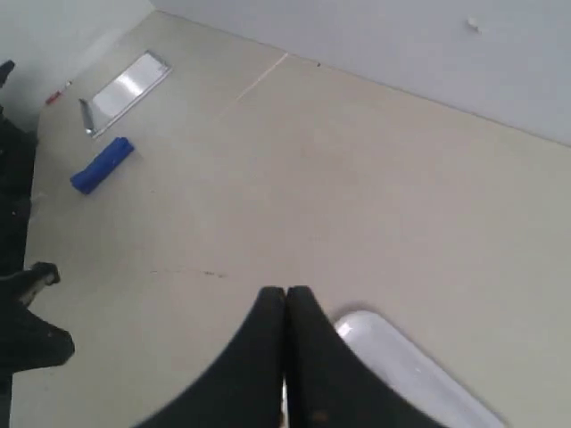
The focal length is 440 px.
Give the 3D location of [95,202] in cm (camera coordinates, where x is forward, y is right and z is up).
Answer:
(89.8, -38.3, -1.3)

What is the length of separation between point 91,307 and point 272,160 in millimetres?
346

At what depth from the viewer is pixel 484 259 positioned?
387mm

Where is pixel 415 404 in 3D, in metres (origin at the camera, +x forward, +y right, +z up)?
(0.336, 0.099, -0.157)

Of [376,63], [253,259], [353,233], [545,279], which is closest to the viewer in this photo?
[545,279]

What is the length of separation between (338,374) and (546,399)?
302mm

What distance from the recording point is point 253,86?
845mm

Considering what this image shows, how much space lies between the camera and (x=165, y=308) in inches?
22.23

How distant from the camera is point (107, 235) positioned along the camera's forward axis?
77.8 centimetres

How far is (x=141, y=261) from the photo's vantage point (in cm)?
66.4

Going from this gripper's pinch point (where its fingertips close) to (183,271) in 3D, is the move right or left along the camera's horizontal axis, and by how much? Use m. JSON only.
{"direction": "left", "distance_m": 0.135}

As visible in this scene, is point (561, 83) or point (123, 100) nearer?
point (561, 83)

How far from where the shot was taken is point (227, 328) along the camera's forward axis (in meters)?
0.484

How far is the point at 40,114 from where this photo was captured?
1730 mm

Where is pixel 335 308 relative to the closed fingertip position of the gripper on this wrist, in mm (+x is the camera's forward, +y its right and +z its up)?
(305, 51, -77)

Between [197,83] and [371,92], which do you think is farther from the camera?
[197,83]

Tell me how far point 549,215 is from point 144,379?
448mm

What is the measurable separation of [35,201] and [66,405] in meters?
0.706

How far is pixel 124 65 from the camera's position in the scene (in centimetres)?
148.7

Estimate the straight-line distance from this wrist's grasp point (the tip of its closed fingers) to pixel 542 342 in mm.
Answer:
289

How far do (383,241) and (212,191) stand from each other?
0.322m

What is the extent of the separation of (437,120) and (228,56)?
2.051 feet

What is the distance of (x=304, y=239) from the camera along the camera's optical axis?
50.8cm

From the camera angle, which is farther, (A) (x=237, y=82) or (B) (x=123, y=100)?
(B) (x=123, y=100)

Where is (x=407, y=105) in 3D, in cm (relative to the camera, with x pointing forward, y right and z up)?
(57.2, 16.0, 11.8)

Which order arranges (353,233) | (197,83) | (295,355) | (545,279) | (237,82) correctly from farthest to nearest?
(197,83) → (237,82) → (353,233) → (545,279) → (295,355)

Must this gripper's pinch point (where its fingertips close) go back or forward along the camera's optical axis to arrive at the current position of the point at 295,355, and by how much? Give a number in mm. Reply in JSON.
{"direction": "back", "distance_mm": 31}
